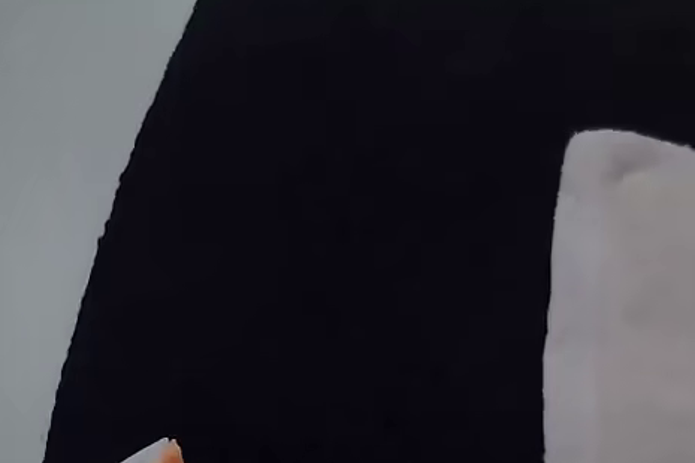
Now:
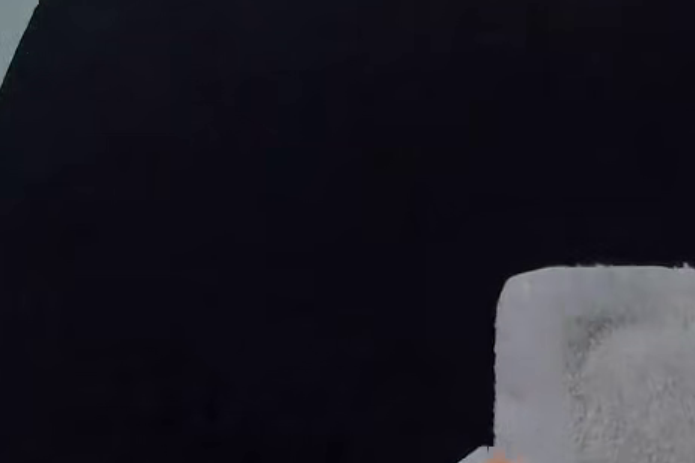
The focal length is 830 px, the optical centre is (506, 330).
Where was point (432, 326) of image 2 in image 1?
[529, 150]
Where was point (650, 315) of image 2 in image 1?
[664, 169]
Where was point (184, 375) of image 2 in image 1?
[364, 154]
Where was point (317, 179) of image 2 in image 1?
[468, 58]
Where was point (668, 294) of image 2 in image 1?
[677, 160]
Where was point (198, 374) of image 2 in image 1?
[373, 154]
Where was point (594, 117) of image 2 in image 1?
[653, 54]
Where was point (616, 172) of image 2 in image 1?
[660, 88]
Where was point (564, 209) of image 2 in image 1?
[623, 102]
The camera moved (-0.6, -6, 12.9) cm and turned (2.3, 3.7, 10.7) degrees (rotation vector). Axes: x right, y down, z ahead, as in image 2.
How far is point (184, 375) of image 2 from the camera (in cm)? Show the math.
Same point in image 1: (364, 154)
Lens distortion: too large to triangulate
Depth by eye ≈ 21.3 cm
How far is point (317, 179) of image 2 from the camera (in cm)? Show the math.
Same point in image 1: (468, 58)
Lens distortion: too large to triangulate
Depth by eye ≈ 24.8 cm
